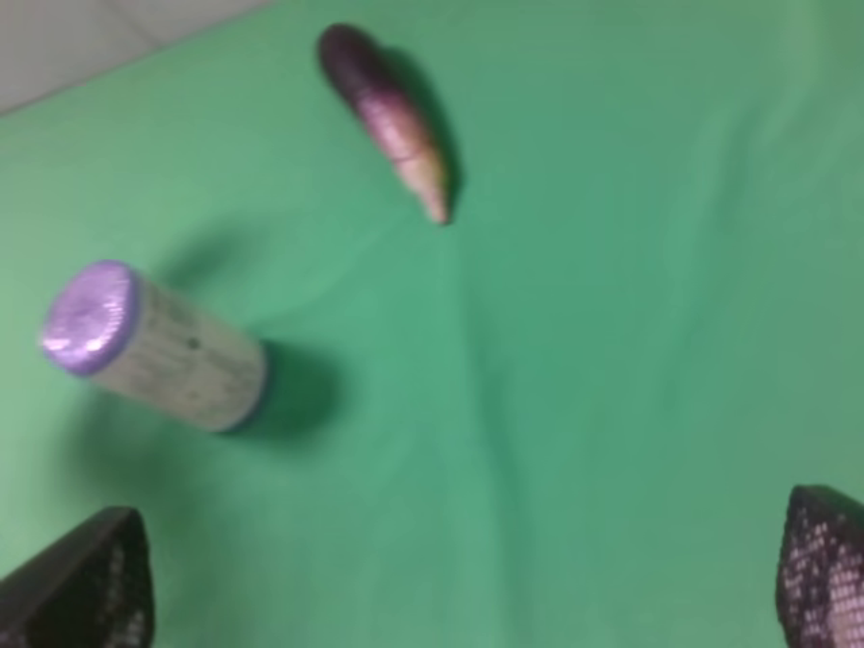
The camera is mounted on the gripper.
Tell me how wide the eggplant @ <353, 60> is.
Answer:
Best guess: 0.03 m.
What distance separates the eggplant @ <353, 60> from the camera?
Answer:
Depth: 0.48 m.
